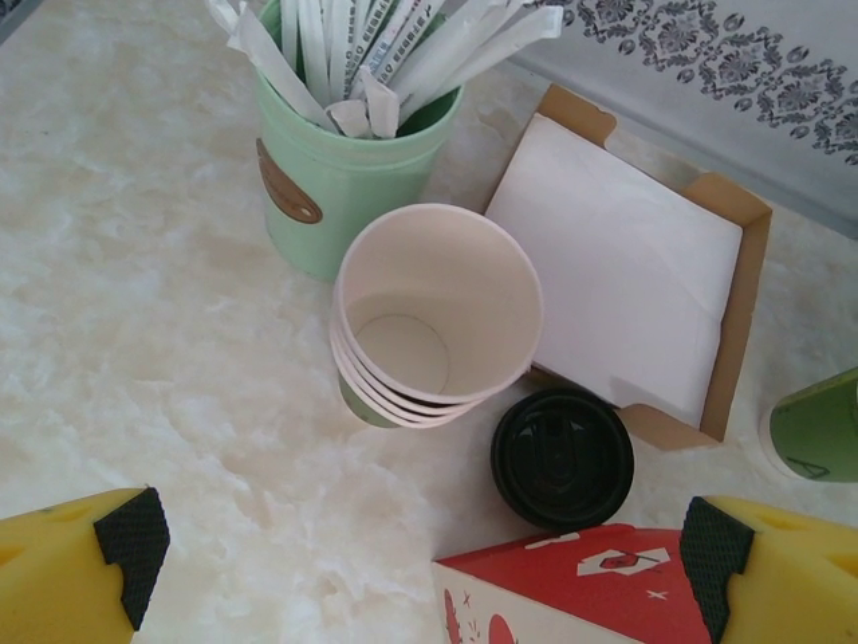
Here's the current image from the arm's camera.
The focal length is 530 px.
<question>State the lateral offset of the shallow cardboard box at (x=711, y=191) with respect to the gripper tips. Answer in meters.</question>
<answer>0.23 meters to the right</answer>
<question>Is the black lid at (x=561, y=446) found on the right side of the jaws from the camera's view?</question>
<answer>Yes</answer>
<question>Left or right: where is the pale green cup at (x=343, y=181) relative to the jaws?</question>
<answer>Left</answer>
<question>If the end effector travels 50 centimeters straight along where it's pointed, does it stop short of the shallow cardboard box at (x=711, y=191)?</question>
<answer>No</answer>
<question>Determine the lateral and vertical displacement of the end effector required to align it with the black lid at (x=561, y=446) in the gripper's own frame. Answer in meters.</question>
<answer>0.09 meters to the right, then 0.15 meters down</answer>
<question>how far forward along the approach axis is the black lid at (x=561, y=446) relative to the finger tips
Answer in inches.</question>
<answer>~8 inches</answer>
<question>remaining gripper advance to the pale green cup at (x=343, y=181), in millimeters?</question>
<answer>~198 millimeters</answer>
